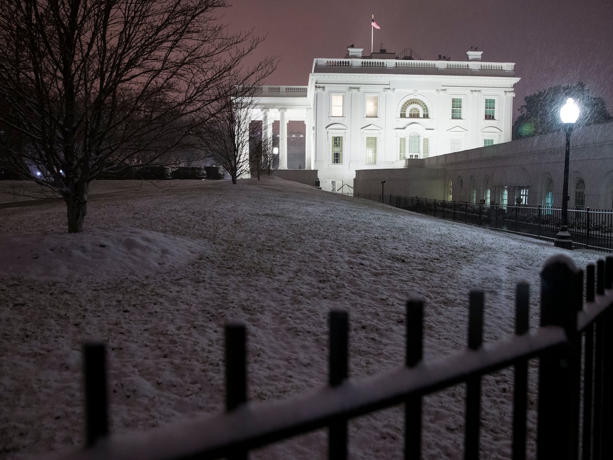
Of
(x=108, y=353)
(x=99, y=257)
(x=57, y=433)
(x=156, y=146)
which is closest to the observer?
(x=57, y=433)

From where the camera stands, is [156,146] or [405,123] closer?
[156,146]

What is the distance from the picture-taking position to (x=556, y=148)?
28069mm

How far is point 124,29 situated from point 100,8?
71cm

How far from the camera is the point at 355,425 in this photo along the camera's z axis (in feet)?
14.4

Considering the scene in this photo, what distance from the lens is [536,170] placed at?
3038 cm

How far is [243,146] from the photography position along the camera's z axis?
1078 inches

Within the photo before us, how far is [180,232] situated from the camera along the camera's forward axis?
11948 millimetres

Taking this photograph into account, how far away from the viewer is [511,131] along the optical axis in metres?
63.6

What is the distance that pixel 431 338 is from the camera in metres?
6.56

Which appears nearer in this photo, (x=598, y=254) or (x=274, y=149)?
(x=598, y=254)

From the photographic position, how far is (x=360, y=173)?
51321 millimetres

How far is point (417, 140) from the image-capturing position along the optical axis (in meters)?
60.4

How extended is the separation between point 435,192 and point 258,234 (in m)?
34.9

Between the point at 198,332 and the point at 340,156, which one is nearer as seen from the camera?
the point at 198,332

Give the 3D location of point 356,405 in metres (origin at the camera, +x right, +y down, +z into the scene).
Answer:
(0.13, 0.44, 1.19)

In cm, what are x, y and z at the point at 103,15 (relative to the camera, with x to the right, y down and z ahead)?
(-357, -377, 823)

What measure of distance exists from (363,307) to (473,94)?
60171 mm

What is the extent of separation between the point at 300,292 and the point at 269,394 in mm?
3276

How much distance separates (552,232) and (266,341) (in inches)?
713

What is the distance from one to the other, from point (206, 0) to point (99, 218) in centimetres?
777

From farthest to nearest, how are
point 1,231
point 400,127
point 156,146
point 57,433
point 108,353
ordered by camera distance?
point 400,127, point 1,231, point 156,146, point 108,353, point 57,433

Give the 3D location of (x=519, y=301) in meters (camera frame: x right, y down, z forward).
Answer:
(0.75, 0.25, 1.66)
